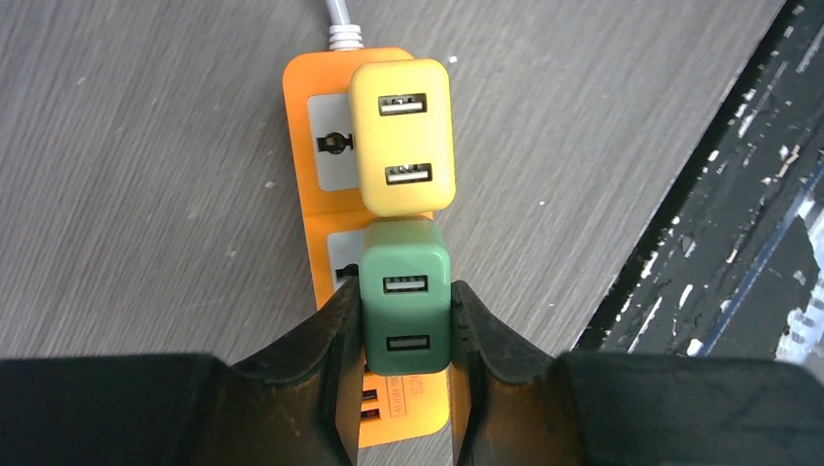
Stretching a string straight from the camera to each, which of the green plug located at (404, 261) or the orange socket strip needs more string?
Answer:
The orange socket strip.
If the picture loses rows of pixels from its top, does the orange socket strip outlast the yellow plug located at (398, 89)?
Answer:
Yes.
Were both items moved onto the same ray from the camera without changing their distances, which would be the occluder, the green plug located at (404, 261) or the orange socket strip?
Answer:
The green plug.
